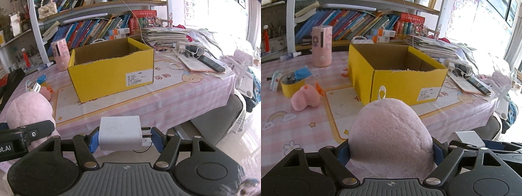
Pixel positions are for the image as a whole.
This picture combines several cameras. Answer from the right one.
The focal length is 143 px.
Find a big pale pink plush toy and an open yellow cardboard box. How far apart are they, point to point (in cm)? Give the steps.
Big pale pink plush toy: pixel (389, 136), depth ≈ 10.8 cm
Open yellow cardboard box: pixel (407, 80), depth ≈ 34.1 cm
Offset across the image ≈ 9.1 cm
Depth offset = 34.1 − 10.8 = 23.3 cm
Total distance = √(offset across the image² + depth offset²) = √(9.1² + 23.3²) = 25.0 cm
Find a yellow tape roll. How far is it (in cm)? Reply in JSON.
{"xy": [291, 86], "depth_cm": 32.1}
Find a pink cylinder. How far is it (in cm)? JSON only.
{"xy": [322, 46], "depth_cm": 45.8}
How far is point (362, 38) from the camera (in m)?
0.748
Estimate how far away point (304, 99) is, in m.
0.302
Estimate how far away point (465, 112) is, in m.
0.449
